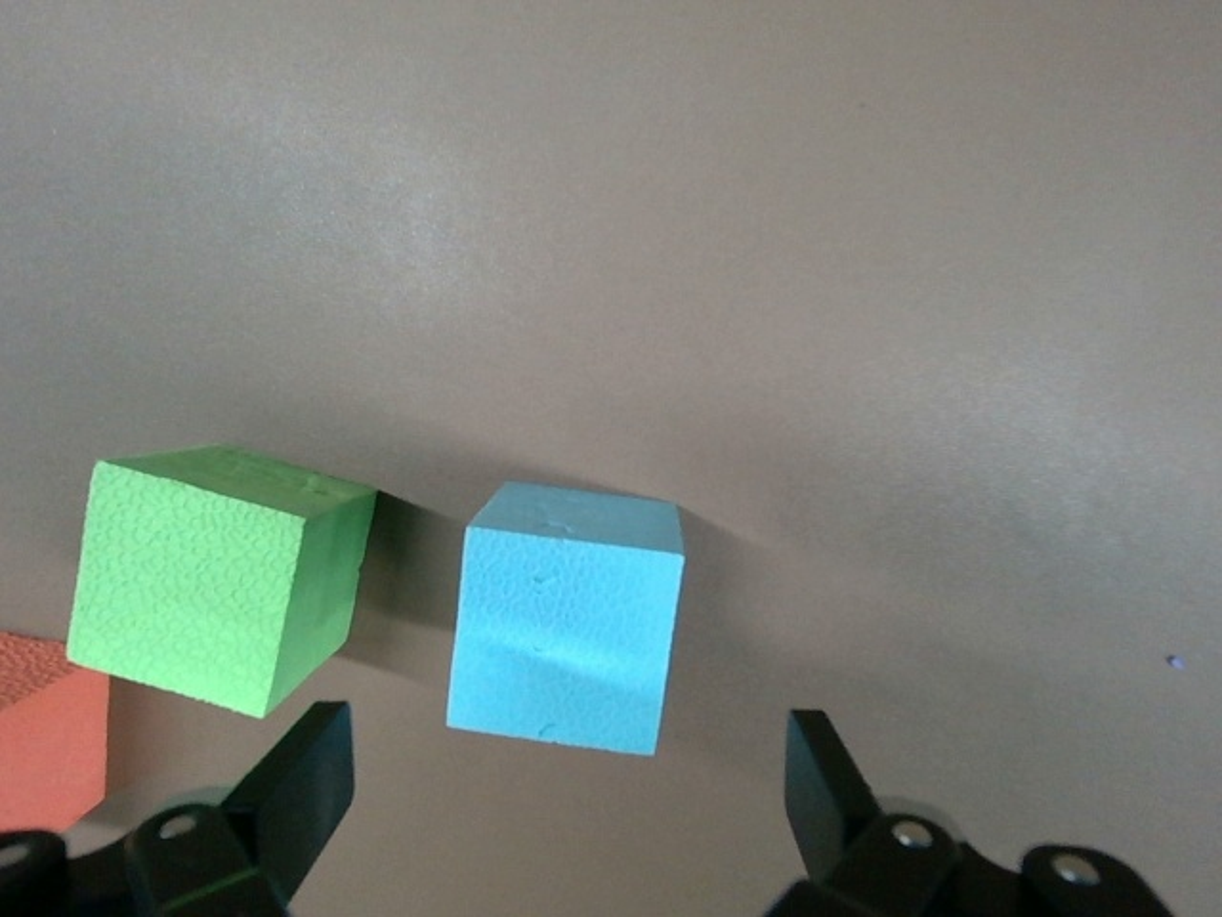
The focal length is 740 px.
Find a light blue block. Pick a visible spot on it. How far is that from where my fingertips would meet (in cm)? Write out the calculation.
Where the fingertips would meet: at (570, 746), depth ≈ 16.4 cm
Light blue block: at (568, 616), depth ≈ 20.0 cm
Forward = object depth - fingertip depth = 20.0 - 16.4 = 3.6 cm
Right of the fingertips ≈ -0.3 cm
Down from the fingertips ≈ -2.2 cm
Distance = √(forward² + right² + down²) = √(3.6² + (-0.3)² + (-2.2)²) = 4.2 cm
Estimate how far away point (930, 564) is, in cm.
25.4
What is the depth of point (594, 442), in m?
0.252
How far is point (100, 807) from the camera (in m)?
0.286
